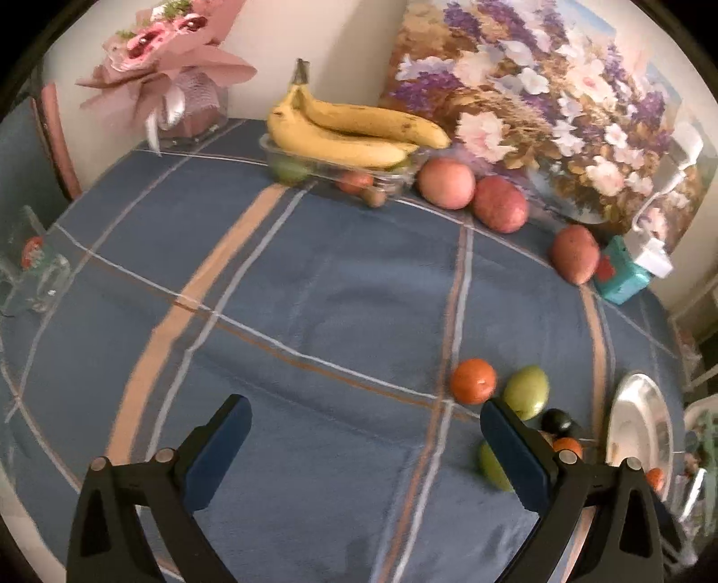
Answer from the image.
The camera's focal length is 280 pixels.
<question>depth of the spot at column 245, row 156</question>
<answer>Close to 33.0 cm.</answer>
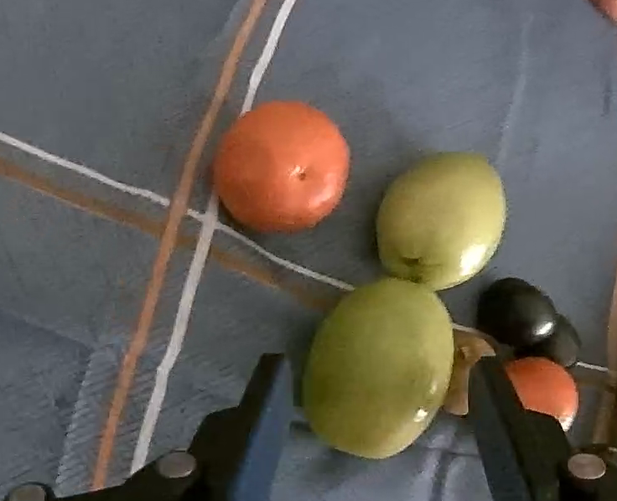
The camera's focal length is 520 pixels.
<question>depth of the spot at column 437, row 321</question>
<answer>Close to 13.2 cm.</answer>
